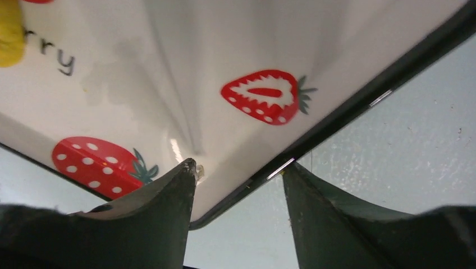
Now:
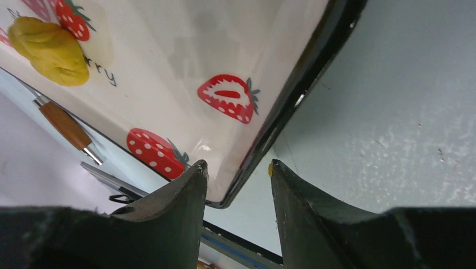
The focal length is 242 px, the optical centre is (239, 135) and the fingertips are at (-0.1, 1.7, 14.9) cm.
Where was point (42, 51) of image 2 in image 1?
out of view
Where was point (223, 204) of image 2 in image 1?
[201, 223]
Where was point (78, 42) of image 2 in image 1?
[22, 4]
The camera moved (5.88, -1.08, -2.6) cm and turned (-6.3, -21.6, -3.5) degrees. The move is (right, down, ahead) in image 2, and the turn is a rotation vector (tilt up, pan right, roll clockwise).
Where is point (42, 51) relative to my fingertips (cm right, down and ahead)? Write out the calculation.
Match in image 1: out of view, so can't triangulate
Depth by eye ≈ 15.4 cm
Right of the camera ≈ -12.7 cm
Down from the camera ≈ -5.5 cm
Offset = (right, down, depth) - fingertips = (-12.7, -5.5, 15.4) - (-0.1, 1.7, 14.9) = (-12.6, -7.2, 0.5) cm
Between the fingers? no
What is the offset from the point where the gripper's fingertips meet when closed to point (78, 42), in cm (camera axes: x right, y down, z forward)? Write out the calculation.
Match in image 1: (22, 4)
Lens distortion: small
With the camera's turn undone = (22, 4) rotated by (6.3, 21.6, 3.5) degrees = (149, -9)
Shift in x = 149 - 78 = 71 px
Pixels from centre = 149 - 239 = -90 px
Depth = (focal length · move right - pixels from centre · move ahead) / shift = (242 · 5.88 - (-90) · (-2.6)) / 71 = (1422.96 - 234) / 71 = 1188.96 / 71 = 16.7 cm
Right of the camera ≈ -11.2 cm
Down from the camera ≈ -6.6 cm
Offset = (right, down, depth) - fingertips = (-11.2, -6.6, 16.7) - (-0.1, 1.7, 14.9) = (-11.1, -8.3, 1.8) cm
Between the fingers? no
